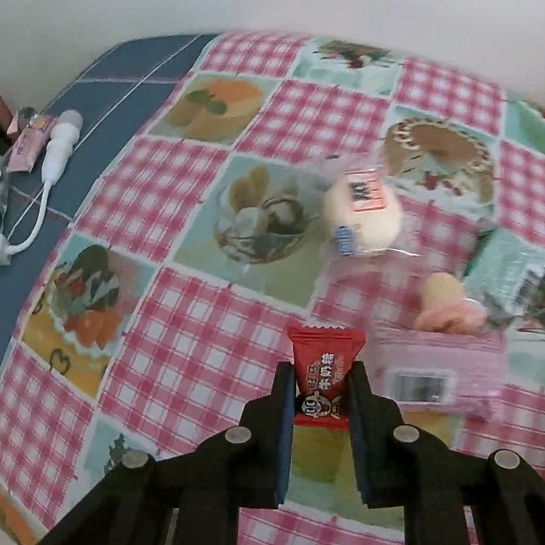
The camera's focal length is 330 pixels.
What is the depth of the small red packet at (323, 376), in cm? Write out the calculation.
True size ≈ 3.6 cm
Edge pixels: (322, 425), (326, 327)
Size in the image = √((326 − 322)² + (425 − 327)²) = 98 px
Distance = focal length × true size ÷ size in the image = 330 × 3.6 ÷ 98 = 12.1 cm
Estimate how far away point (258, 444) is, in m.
0.075
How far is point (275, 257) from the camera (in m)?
0.245
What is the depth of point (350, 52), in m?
0.324
